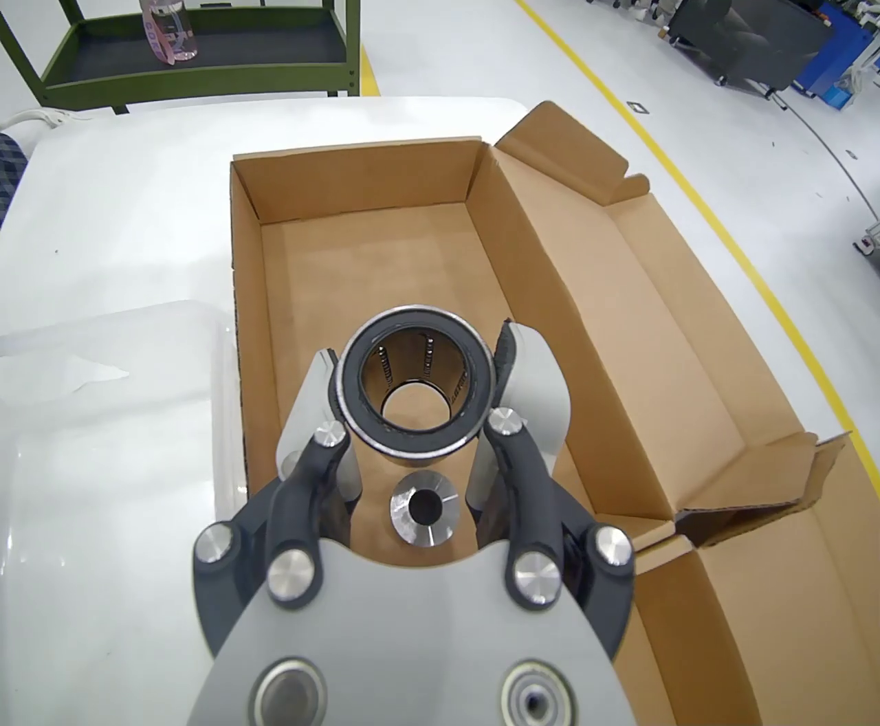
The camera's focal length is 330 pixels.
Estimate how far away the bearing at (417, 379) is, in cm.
10.9
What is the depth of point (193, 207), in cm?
30.0
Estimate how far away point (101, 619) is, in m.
0.171
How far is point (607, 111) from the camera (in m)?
1.574
